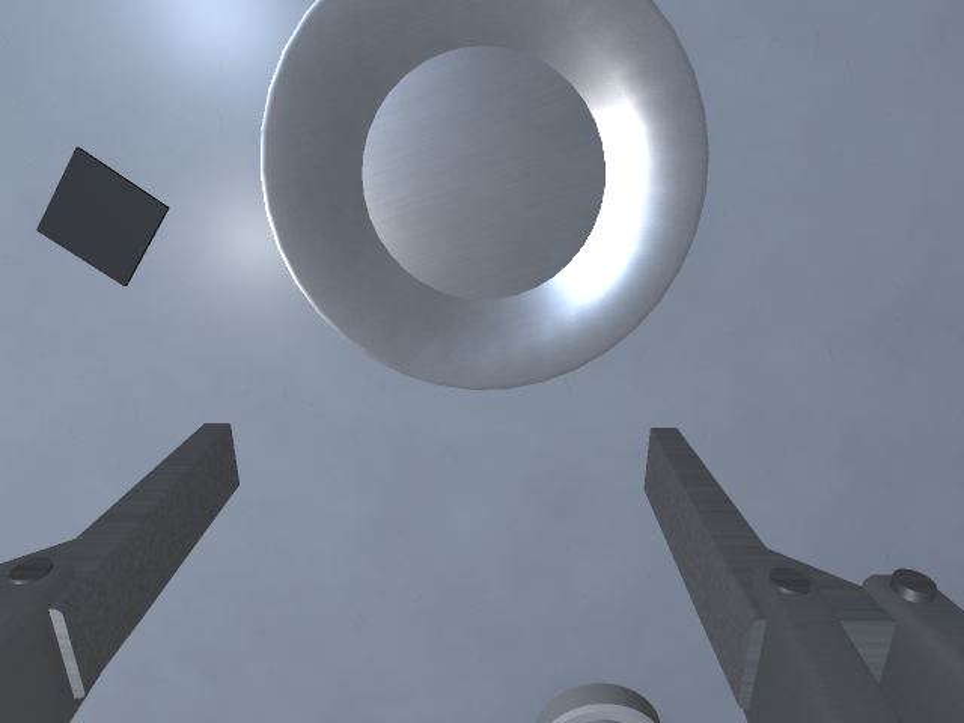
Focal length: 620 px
| up-down alignment to the plate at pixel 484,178, tool frame | 4.0 cm up |
| alignment offset from the gripper axis to the tile | 19.9 cm to the left, 2.0 cm up |
| the plate lateral displacement from the gripper axis | 0.6 cm to the right |
| the spot at pixel 539,282 separation from fingertips | 22.7 cm |
